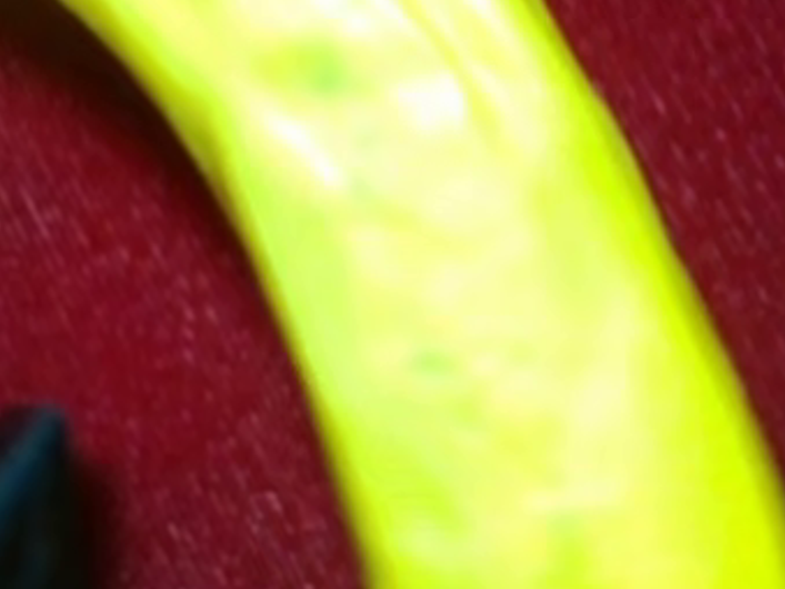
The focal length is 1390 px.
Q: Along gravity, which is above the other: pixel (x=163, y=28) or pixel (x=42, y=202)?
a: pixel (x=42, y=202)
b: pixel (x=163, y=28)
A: b
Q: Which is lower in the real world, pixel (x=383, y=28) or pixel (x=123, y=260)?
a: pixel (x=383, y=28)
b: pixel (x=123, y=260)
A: b
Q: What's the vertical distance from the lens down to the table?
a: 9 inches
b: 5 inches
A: b
